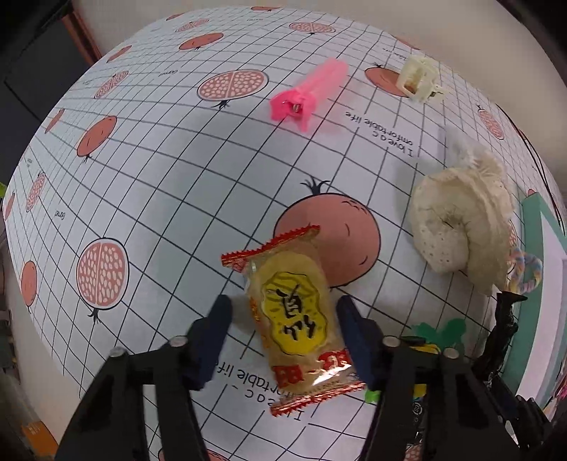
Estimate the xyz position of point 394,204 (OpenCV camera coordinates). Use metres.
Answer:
(0.082, -0.028, 0.141)

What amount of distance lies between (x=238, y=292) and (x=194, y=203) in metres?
0.070

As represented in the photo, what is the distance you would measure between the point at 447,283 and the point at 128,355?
0.196 m

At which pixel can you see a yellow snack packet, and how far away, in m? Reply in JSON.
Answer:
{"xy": [295, 320], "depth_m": 0.099}

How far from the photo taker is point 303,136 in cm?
15.5

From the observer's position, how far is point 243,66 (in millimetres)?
183

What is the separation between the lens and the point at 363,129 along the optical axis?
0.517 ft

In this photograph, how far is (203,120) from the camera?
0.162m

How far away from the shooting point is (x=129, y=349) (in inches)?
4.62

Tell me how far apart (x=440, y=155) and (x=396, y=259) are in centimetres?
12.2

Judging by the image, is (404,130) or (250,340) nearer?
(250,340)

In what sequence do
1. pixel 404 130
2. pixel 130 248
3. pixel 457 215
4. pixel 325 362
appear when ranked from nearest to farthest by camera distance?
pixel 325 362 → pixel 457 215 → pixel 130 248 → pixel 404 130

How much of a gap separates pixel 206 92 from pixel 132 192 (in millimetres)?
123

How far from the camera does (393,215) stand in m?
0.139

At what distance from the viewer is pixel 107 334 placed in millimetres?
119

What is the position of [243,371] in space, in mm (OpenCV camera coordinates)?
(-24, 79, 116)

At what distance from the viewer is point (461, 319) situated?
111 mm

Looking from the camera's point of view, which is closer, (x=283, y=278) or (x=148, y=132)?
(x=283, y=278)
